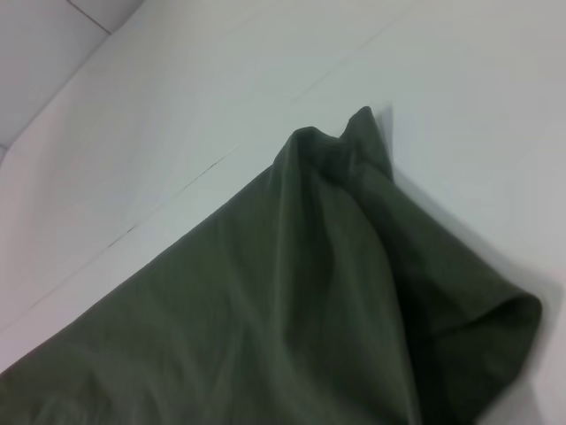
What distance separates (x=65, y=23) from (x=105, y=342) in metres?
0.79

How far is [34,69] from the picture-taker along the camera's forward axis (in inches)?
42.66

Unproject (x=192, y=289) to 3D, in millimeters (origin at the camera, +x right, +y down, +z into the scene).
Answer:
(-68, 52, 383)

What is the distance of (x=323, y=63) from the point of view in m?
0.42

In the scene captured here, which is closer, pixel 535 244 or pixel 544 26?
pixel 535 244

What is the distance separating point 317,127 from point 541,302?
8.26 inches

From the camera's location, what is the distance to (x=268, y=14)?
556 mm

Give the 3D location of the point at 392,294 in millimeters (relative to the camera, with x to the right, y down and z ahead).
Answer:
(50, 38, 257)

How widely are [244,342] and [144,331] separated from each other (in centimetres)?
11.8

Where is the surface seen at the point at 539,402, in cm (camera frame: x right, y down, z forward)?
(9.1, 6.8, 19.6)

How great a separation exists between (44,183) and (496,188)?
780 millimetres

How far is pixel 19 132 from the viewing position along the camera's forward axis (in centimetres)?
120.2

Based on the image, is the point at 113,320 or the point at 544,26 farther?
the point at 113,320

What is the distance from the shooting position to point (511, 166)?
0.25 meters

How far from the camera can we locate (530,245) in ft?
0.73

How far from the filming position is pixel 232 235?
38.0cm

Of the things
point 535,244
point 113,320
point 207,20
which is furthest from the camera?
point 207,20

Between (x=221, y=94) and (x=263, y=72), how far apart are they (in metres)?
0.06

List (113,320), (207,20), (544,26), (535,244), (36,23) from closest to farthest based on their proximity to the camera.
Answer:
1. (535,244)
2. (544,26)
3. (113,320)
4. (207,20)
5. (36,23)

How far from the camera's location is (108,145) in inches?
28.49

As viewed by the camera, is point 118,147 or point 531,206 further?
point 118,147

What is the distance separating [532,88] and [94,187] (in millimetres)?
551

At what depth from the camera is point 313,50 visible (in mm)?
448
